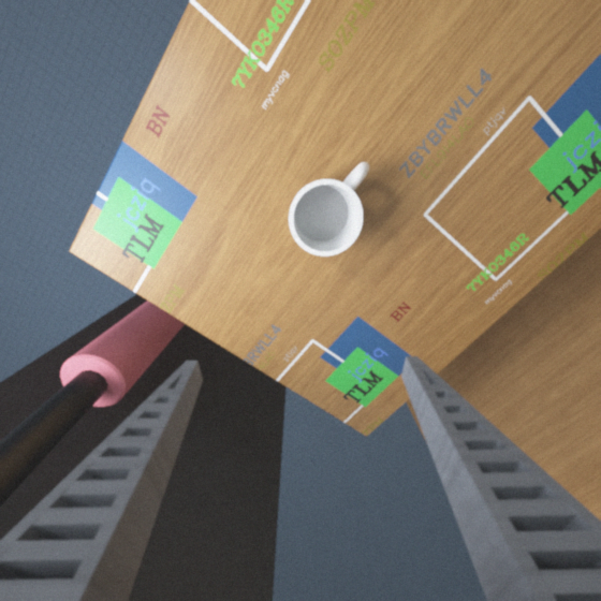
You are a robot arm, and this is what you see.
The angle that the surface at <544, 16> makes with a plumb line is 90 degrees.
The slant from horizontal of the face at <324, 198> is 0 degrees.
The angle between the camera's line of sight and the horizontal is 69 degrees.
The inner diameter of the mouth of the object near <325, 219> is 2.5 inches.
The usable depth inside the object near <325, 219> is 2.4 inches.
